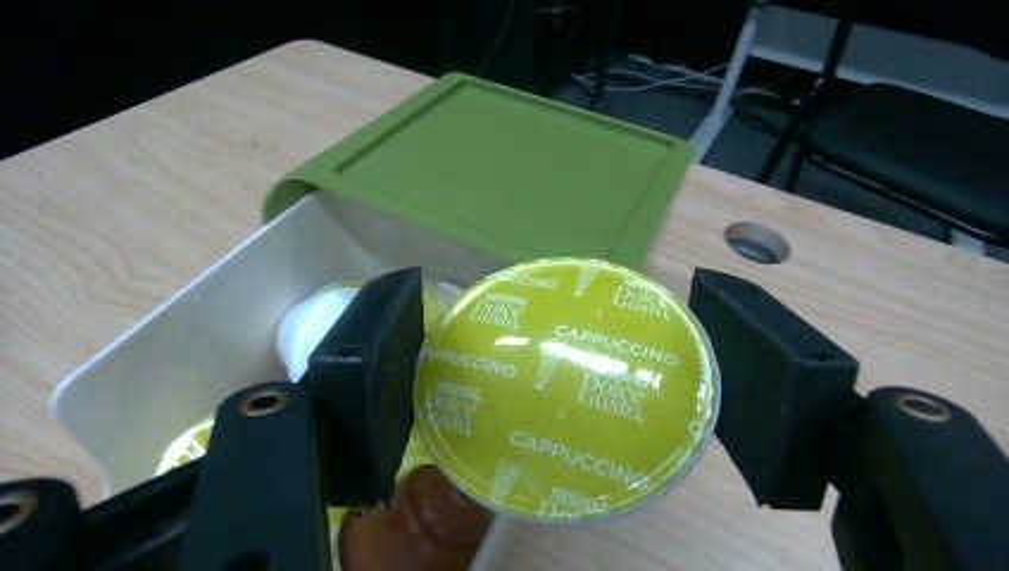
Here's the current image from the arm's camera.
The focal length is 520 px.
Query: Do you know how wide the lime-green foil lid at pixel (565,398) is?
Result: 1.8 inches
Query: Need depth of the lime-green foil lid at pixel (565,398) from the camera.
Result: 3.0 inches
